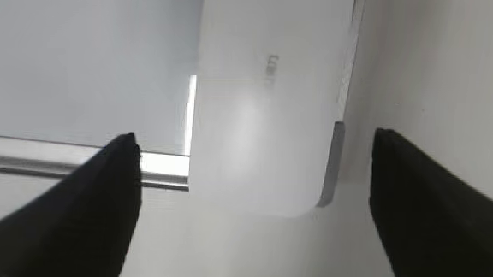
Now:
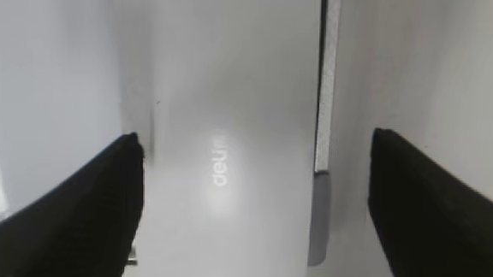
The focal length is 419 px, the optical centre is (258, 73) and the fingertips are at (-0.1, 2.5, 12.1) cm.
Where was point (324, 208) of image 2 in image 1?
[338, 153]
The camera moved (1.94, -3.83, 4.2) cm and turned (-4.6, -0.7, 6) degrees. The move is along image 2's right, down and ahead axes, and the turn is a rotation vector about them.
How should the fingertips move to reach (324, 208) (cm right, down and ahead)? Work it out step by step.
In image 1: (338, 153)
Lens distortion: small
Without the rotation = (338, 153) rotated by (4.6, 0.7, -6) degrees = (349, 110)
Shift in y = 110 − 208 = -98 px
Pixels from centre = 110 − 73 = 37 px
Depth = (focal length × move down − pixels from centre × move ahead) / shift = (419 × (-3.83) − 37 × 4.2) / (-98) = (-1604.77 − 155.4) / (-98) = -1760.17 / (-98) = 18.0 cm
Right of the camera = (x − centre x) × depth / focal length = (324 − 258) × 18.0 / 419 = 2.8 cm
Down from the camera = (y − centre y) × depth / focal length = (208 − 73) × 18.0 / 419 = 5.8 cm
From the fingertips = (right, down, depth) − fingertips = (2.8, 5.8, 18.0) − (-0.1, 2.5, 12.1) = (2.9, 3.3, 5.9) cm
Is that point where the fingertips would close? no
